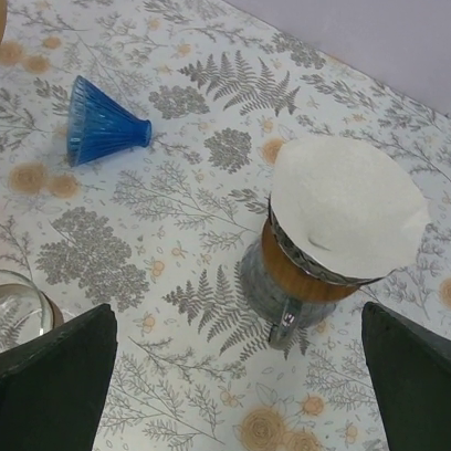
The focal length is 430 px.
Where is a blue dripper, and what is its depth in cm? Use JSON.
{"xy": [103, 128], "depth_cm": 45.2}
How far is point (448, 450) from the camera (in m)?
0.088
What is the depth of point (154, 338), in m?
0.433
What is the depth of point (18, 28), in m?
0.546
